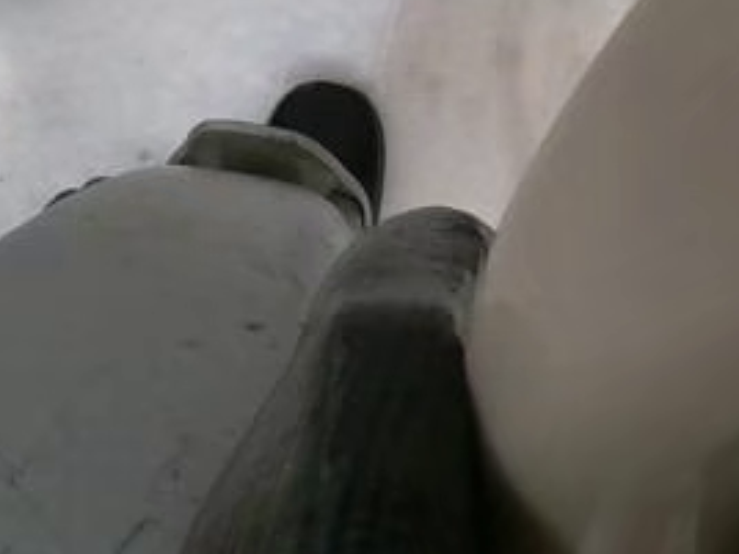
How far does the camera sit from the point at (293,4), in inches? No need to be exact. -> 25in
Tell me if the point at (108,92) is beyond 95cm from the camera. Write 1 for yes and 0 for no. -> 0
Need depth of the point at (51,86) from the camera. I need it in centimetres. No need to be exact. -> 65cm
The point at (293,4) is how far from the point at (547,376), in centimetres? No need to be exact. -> 59cm
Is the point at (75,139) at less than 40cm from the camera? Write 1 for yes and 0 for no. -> 0
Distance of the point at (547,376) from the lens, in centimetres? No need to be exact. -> 6cm
